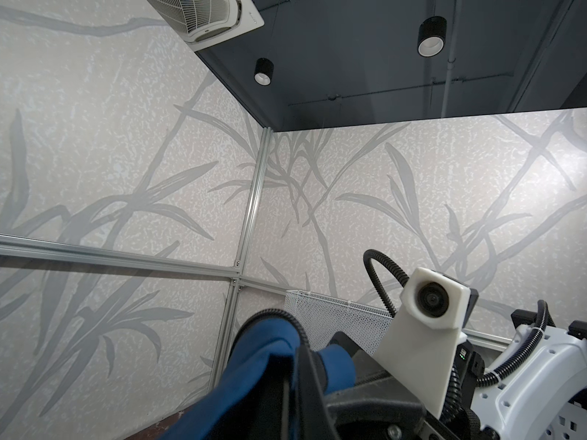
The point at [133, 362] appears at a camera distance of 62 cm.
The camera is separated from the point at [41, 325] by 46 cm.
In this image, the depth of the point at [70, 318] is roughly 50 cm.
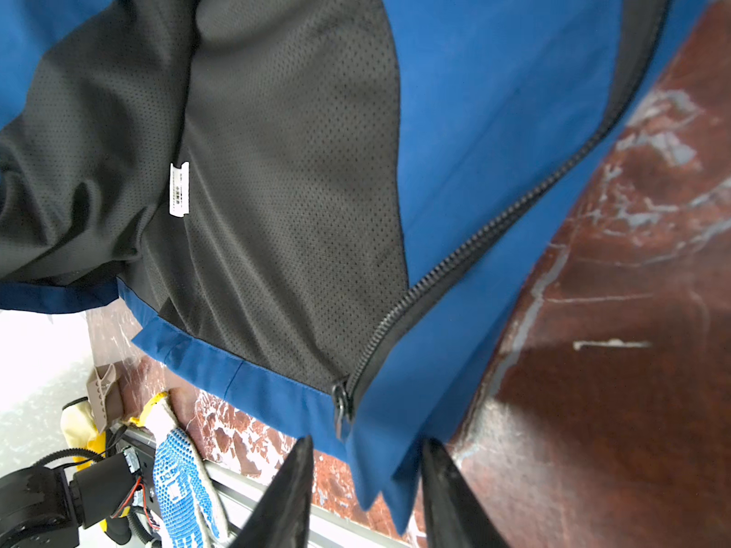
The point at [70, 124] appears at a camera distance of 20 cm.
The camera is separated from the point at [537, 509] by 10 cm.
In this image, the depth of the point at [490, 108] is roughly 9 cm.
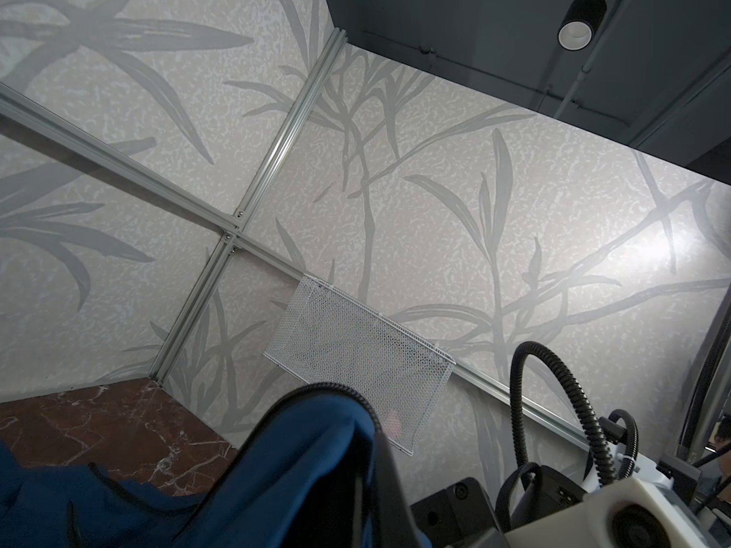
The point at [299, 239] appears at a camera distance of 79 cm.
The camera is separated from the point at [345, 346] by 68 cm.
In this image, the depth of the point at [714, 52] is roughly 201 cm.
